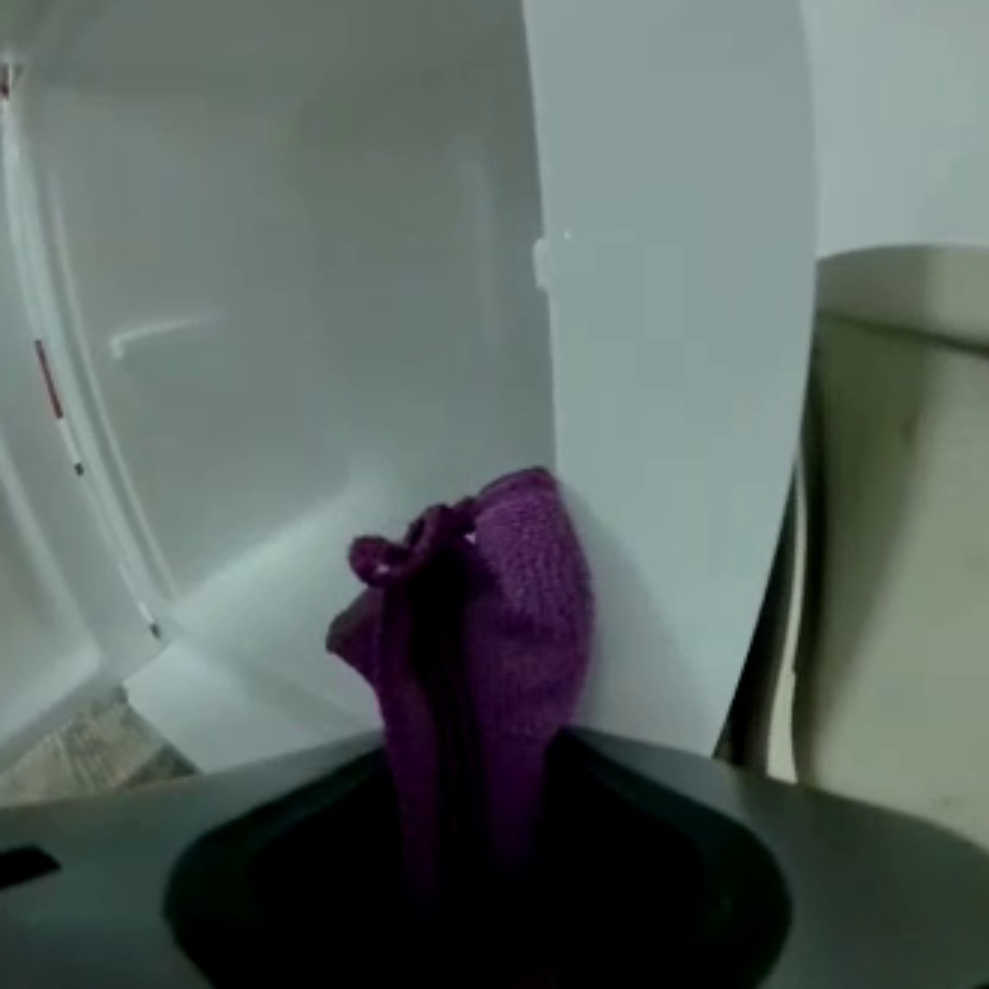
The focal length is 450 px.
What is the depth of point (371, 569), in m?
0.083
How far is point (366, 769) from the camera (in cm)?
7.4
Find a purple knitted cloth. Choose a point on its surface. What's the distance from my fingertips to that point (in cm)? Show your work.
Where the fingertips would meet: at (465, 701), depth ≈ 10.7 cm
Purple knitted cloth: at (470, 625), depth ≈ 8.4 cm
Forward = object depth - fingertip depth = 8.4 - 10.7 = -2.3 cm
Right of the fingertips ≈ 0.3 cm
Down from the fingertips ≈ -2.7 cm
Straight-line distance = √(forward² + right² + down²) = √((-2.3)² + 0.3² + (-2.7)²) = 3.6 cm
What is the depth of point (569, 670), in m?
0.084
